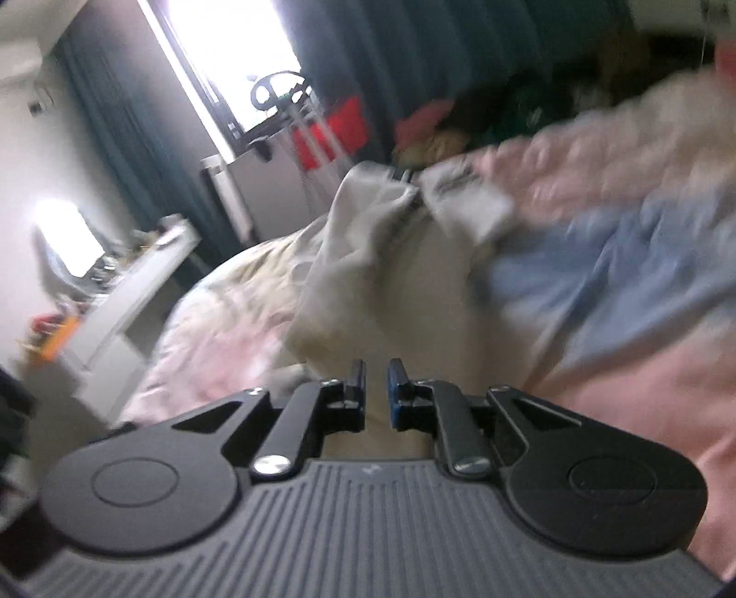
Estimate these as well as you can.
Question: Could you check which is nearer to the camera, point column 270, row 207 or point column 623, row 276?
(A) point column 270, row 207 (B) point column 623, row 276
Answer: B

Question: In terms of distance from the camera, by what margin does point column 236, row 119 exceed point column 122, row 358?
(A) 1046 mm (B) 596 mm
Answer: B

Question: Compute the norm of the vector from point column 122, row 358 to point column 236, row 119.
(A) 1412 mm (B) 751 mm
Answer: A

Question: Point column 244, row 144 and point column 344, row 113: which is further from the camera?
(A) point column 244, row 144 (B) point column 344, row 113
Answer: A

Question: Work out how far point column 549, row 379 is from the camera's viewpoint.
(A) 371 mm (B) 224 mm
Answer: B

